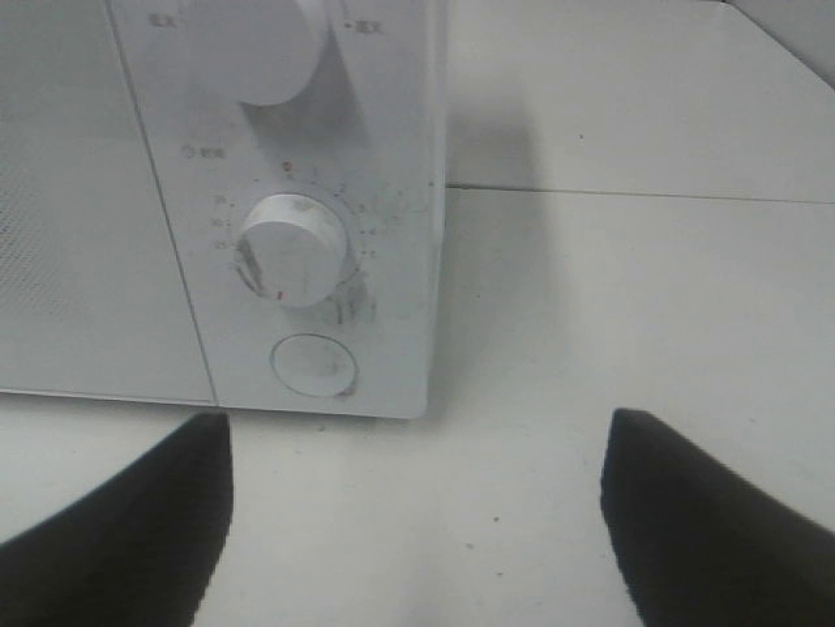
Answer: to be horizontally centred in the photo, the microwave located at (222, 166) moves right.
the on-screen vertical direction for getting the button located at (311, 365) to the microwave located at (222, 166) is up
